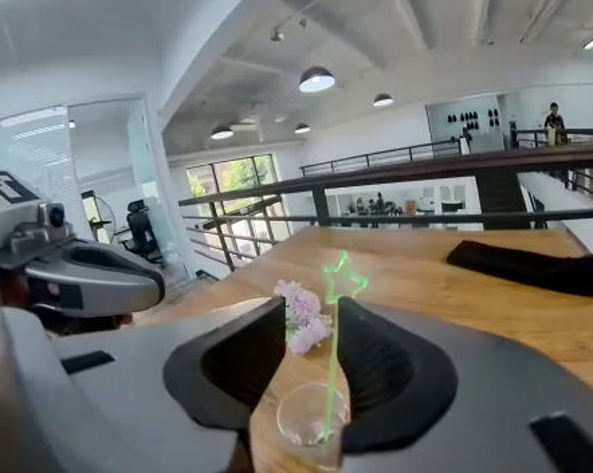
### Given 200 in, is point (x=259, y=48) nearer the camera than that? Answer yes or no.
yes

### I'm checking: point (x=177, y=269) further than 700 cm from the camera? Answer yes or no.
no

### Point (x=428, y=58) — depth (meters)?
around 3.489 m

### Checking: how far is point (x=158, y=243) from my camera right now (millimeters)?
around 2932 mm

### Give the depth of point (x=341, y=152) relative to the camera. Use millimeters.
around 6326 mm

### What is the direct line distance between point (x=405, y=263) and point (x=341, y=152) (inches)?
around 261.3 in

